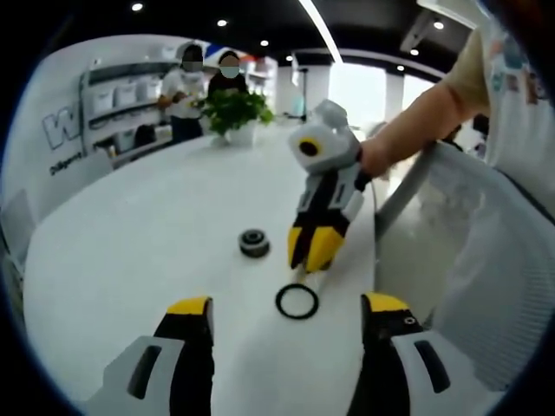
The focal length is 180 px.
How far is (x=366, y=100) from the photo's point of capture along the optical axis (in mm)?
3919

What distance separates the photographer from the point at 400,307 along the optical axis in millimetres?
77

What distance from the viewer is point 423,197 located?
0.802 feet

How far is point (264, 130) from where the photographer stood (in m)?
1.381

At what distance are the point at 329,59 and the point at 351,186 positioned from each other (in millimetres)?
5546

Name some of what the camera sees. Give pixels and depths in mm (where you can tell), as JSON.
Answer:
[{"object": "loose black rubber ring", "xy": [277, 302]}, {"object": "potted plant", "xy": [232, 107], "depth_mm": 717}, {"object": "mesh chair", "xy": [486, 287]}]

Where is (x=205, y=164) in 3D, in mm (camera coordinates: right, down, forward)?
(-279, -176, 610)

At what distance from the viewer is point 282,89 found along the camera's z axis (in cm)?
421.8

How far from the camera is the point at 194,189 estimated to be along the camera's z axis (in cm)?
42.8

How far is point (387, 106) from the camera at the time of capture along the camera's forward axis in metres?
3.774

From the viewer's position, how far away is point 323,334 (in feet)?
0.499

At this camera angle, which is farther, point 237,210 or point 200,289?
point 237,210

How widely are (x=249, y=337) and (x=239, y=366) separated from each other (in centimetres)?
3.3

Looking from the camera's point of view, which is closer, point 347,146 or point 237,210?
point 347,146

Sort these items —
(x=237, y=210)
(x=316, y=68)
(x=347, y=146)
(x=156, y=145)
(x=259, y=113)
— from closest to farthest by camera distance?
(x=347, y=146) → (x=237, y=210) → (x=259, y=113) → (x=156, y=145) → (x=316, y=68)

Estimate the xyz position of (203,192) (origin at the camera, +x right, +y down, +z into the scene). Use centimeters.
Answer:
(-19.1, -4.8, 41.1)

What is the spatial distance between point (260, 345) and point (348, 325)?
0.091 meters

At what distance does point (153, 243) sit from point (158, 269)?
6.7cm
